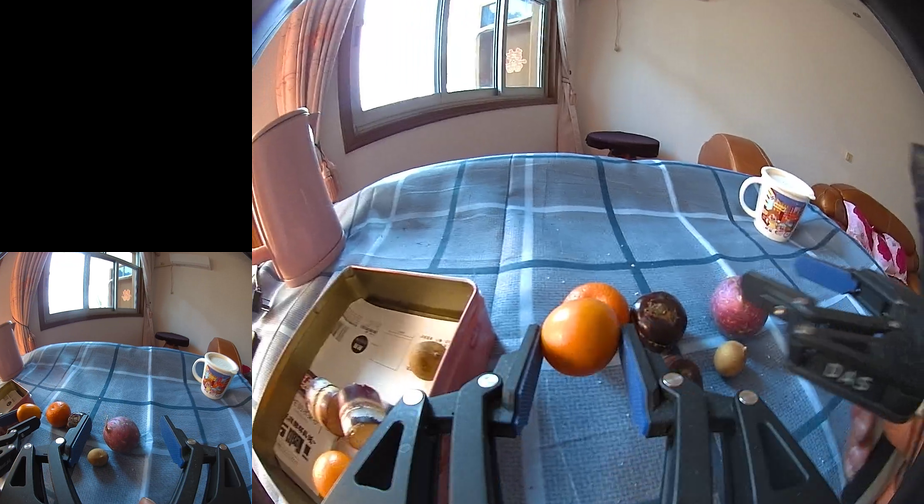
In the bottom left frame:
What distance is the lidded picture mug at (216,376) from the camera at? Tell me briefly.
In this image, the depth of the lidded picture mug at (216,376) is roughly 21.0 cm.
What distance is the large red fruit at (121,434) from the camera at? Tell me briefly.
In this image, the depth of the large red fruit at (121,434) is roughly 12.8 cm.
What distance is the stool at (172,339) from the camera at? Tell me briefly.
In this image, the depth of the stool at (172,339) is roughly 171.4 cm.
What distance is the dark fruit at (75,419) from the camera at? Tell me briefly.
In this image, the depth of the dark fruit at (75,419) is roughly 15.9 cm.
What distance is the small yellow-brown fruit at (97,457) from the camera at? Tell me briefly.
In this image, the depth of the small yellow-brown fruit at (97,457) is roughly 11.9 cm.
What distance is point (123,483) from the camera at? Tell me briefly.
In this image, the depth of point (123,483) is roughly 10.4 cm.
